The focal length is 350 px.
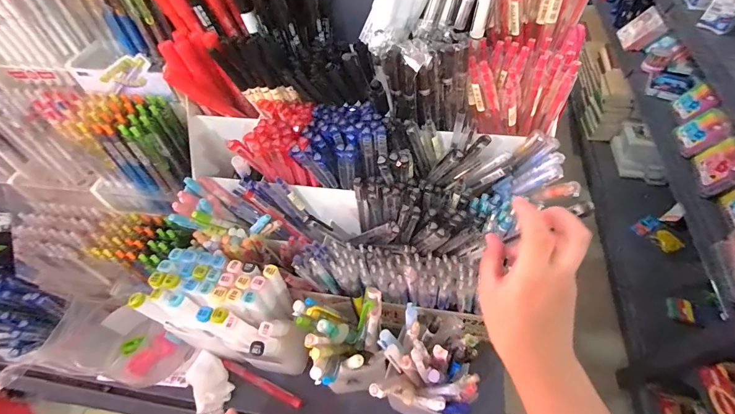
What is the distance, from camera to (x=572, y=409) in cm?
28.0

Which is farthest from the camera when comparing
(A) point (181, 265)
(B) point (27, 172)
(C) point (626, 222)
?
(C) point (626, 222)

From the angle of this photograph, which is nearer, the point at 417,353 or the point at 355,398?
the point at 417,353

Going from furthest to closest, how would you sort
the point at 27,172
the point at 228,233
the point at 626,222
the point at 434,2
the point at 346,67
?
1. the point at 626,222
2. the point at 27,172
3. the point at 228,233
4. the point at 346,67
5. the point at 434,2

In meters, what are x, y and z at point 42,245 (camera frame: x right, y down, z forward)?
(-0.382, 0.044, 0.424)

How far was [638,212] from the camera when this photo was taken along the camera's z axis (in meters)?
1.588

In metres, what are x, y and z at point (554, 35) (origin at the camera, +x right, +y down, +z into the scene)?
(0.170, -0.156, 0.307)

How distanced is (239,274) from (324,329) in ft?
0.354

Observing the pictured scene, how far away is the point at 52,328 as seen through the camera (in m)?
0.408

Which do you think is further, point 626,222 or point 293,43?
point 626,222

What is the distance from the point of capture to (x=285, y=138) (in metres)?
0.336

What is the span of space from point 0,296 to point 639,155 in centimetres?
210.6

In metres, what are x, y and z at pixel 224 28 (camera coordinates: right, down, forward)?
(-0.153, -0.192, 0.375)

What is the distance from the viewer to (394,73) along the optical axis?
0.315m

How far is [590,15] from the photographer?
6.809ft

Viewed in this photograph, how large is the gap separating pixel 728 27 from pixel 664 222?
767 mm

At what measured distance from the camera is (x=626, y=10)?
177.8cm

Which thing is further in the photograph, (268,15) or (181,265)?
(181,265)

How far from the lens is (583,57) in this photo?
2017mm

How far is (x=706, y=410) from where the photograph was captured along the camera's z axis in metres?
1.023

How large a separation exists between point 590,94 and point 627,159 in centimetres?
43.6

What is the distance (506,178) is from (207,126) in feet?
1.144

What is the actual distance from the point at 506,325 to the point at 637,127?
70.76 inches
